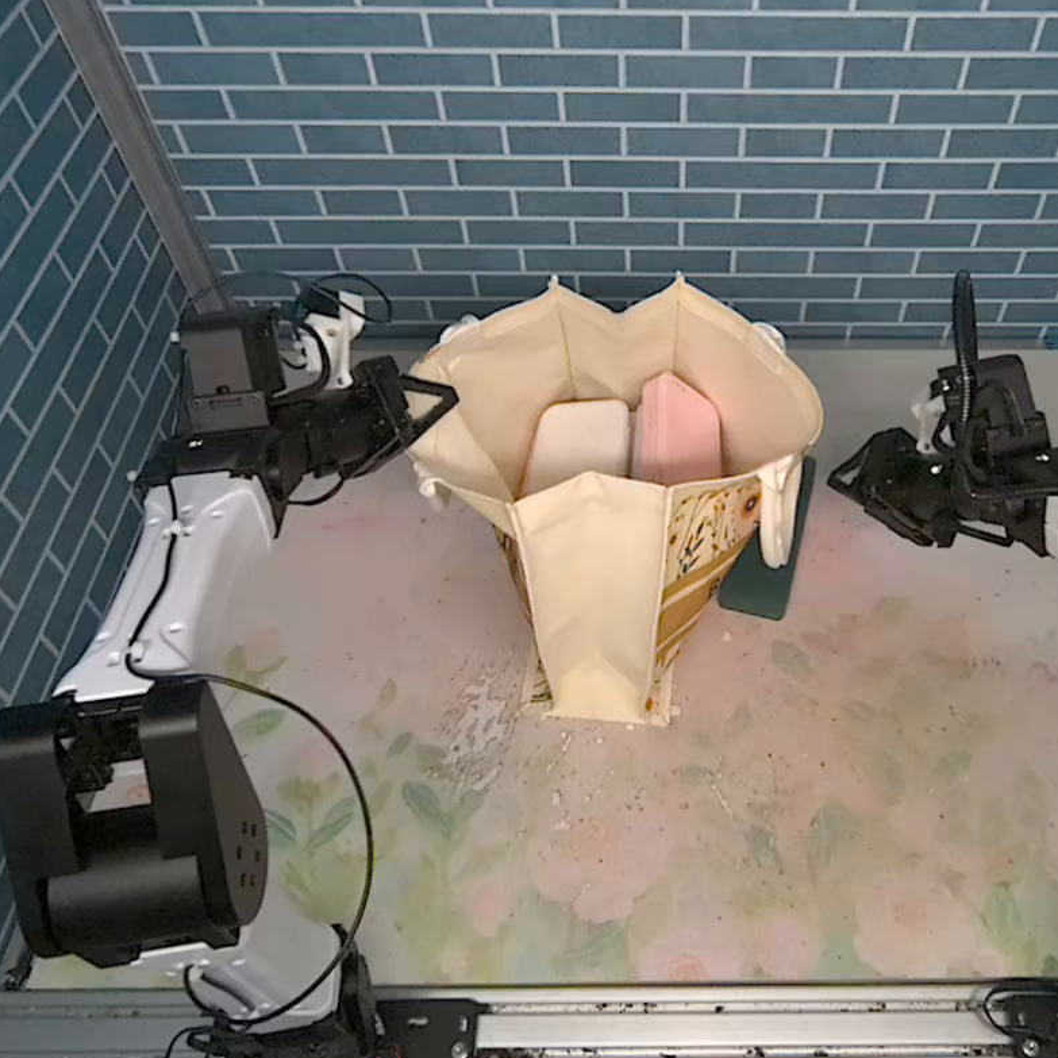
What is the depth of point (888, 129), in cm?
103.9
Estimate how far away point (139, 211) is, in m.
1.07
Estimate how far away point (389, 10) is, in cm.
94.0
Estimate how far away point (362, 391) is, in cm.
75.7
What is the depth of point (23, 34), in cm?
87.3
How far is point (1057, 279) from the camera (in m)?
1.20
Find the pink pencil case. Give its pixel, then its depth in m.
(677, 427), 0.929 m
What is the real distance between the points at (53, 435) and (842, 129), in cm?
81.8
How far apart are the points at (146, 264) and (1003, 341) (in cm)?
101.4
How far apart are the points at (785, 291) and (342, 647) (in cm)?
65.4
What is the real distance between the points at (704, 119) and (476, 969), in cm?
81.1
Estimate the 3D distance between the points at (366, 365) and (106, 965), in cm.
41.4
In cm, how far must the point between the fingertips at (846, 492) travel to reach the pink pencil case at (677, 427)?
16.9
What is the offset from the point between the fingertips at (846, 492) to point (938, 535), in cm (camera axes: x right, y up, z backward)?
6.5, -3.2, 7.9
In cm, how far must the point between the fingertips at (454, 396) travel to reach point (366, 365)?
11.1
